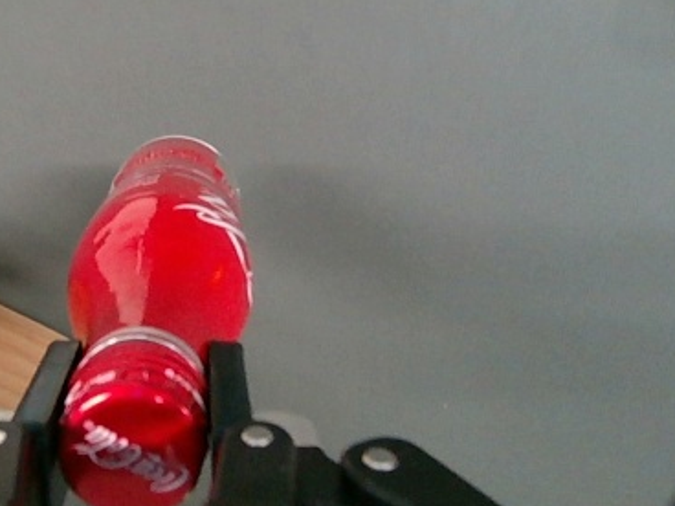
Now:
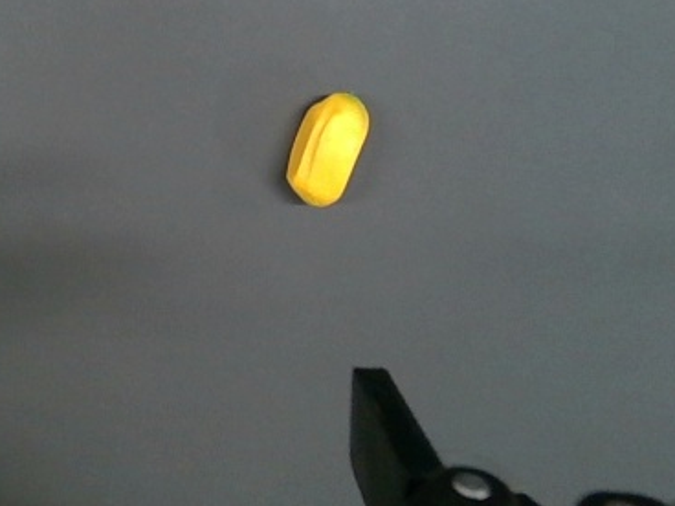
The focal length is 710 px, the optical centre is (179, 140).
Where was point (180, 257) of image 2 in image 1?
[558, 126]
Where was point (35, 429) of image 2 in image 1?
[334, 371]
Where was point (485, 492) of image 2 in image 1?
on the gripper
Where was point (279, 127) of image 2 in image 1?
out of view
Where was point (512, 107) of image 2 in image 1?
out of view
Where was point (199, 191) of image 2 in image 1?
[593, 30]
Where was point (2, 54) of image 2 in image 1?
out of view
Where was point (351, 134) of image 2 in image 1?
out of view
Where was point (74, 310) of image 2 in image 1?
[405, 200]
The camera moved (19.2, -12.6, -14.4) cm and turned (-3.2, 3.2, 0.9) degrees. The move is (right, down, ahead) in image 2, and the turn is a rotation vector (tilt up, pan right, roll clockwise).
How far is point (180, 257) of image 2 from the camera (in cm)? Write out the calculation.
Match in image 1: (558, 126)
Lens distortion: small
Corrected for the turn = (558, 126) rotated by (3.2, -3.2, -0.9) degrees = (509, 82)
Shift in x = 509 - 180 = 329 px
Pixels from centre = 509 - 179 = 330 px
Depth = (focal length × move right - pixels from centre × move ahead) / shift = (710 × 19.2 - 330 × (-14.4)) / 329 = (13632 - (-4752)) / 329 = 18384 / 329 = 55.9 cm
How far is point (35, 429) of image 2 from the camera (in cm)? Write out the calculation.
Match in image 1: (334, 371)
Lens distortion: small
Corrected for the turn = (334, 371) rotated by (3.2, -3.2, -0.9) degrees = (294, 324)
Shift in x = 294 - 35 = 259 px
Pixels from centre = 294 - 179 = 115 px
Depth = (focal length × move right - pixels from centre × move ahead) / shift = (710 × 19.2 - 115 × (-14.4)) / 259 = (13632 - (-1656)) / 259 = 15288 / 259 = 59.0 cm
